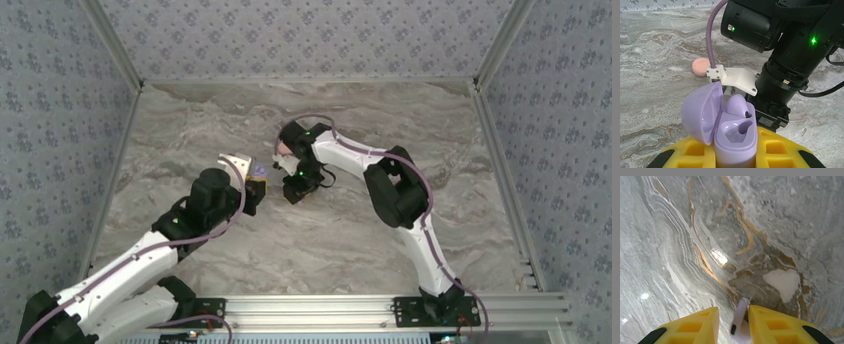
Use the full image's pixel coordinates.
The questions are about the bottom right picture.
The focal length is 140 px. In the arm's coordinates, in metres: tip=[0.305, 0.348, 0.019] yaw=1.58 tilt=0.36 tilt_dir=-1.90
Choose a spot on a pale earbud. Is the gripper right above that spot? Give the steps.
Pale earbud: pixel (740, 316)
Spot straight below the gripper: (733, 311)
Offset right in the picture ~ 0.005 m
Offset up in the picture ~ -0.001 m
Picture right, in the arm's axes = (cos(yaw), sin(yaw)) = (cos(1.58), sin(1.58)) = (-0.009, 1.000)
Picture up, in the arm's axes = (-sin(yaw), cos(yaw)) = (-1.000, -0.009)
Move = offset right * picture right + offset up * picture up = 0.005 * (-0.009, 1.000) + (-0.001) * (-1.000, -0.009) = (0.001, 0.005) m
Goal = tip + move = (0.305, 0.348) + (0.001, 0.005) = (0.306, 0.353) m
Length of the move = sqrt(0.001**2 + 0.005**2) = 0.005 m
Lined up (within 0.02 m)? 0.005 < 0.02, so yes
